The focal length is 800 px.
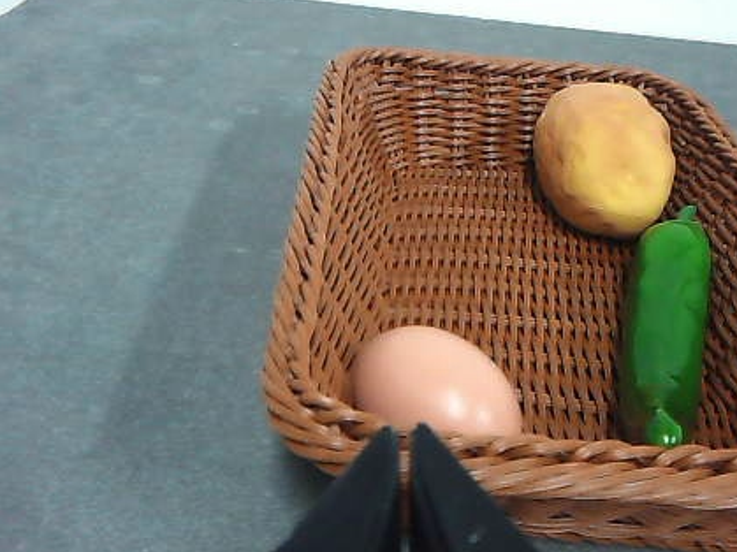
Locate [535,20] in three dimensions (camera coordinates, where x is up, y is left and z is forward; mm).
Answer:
(227, -148, 699)

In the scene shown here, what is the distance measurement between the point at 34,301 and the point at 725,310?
10.80 inches

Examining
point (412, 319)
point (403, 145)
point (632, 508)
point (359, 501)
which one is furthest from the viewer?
point (403, 145)

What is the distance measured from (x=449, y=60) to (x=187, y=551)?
28.4cm

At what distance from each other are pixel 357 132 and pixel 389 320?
0.10 meters

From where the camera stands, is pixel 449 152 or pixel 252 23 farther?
pixel 252 23

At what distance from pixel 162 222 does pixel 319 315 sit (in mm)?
167

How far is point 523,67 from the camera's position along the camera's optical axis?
41.9 centimetres

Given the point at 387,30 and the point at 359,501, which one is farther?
the point at 387,30

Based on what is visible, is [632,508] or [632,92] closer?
[632,508]

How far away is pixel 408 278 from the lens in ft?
1.14

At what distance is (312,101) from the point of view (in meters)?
0.52

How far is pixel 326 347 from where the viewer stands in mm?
246

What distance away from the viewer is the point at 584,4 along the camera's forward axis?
688mm

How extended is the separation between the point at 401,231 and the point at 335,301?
120 mm

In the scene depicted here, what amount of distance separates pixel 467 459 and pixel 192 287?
17.9 centimetres

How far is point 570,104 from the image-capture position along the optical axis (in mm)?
377

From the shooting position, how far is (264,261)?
1.193ft

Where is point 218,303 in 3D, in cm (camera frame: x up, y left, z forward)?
(-1.1, 6.2, 33.5)

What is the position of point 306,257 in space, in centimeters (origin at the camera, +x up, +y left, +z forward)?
(0.6, 2.0, 26.0)

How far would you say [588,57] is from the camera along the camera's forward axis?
637 mm

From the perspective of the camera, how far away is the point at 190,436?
27.5cm

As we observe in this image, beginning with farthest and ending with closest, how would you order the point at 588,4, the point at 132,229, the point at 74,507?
the point at 588,4 → the point at 132,229 → the point at 74,507
